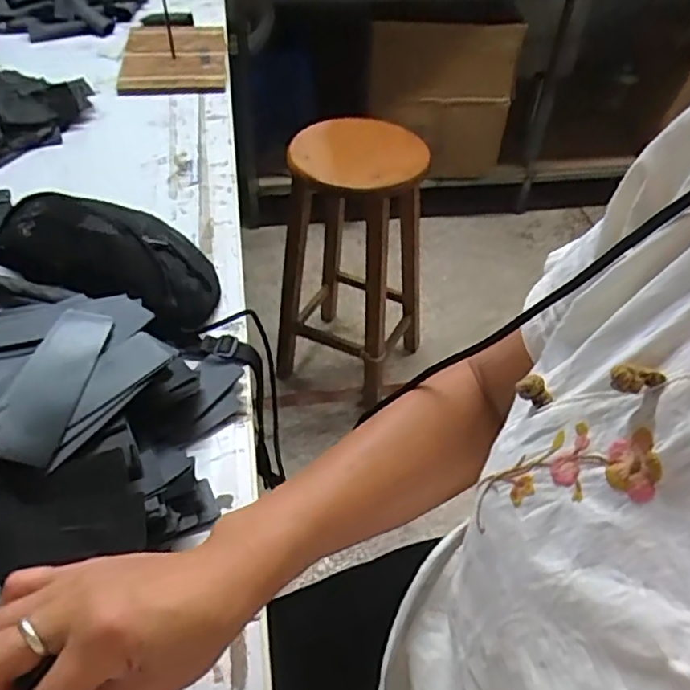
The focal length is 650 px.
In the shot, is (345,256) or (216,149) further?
(345,256)

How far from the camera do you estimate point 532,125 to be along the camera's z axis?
2122 mm

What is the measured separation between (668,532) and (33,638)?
0.876 ft

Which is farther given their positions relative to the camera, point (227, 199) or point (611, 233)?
point (227, 199)

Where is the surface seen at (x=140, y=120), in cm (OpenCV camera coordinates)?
(-32.2, -35.5, 102.7)

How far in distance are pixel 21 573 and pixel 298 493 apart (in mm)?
149

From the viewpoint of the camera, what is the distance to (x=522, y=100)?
2.04m

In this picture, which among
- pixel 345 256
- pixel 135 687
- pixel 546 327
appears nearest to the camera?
pixel 135 687

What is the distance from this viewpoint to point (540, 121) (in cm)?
210.0

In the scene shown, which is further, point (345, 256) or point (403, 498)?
point (345, 256)

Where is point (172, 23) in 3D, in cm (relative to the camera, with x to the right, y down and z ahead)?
(-34.7, -64.6, 130.9)

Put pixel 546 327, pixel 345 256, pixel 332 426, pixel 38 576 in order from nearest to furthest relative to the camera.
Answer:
1. pixel 38 576
2. pixel 546 327
3. pixel 332 426
4. pixel 345 256

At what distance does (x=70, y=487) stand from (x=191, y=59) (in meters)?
0.96

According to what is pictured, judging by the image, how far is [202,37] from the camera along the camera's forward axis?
129.9cm

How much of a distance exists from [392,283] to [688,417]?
1461 mm

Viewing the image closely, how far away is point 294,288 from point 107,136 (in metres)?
0.66

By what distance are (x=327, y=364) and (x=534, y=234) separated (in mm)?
934

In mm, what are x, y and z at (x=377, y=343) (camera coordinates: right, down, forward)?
(77, -4, 1499)

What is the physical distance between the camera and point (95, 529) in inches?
19.40

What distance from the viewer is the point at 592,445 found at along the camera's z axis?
264 millimetres

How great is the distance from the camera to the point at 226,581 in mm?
323

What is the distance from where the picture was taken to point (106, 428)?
1.757 feet

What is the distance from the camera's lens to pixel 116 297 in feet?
2.12
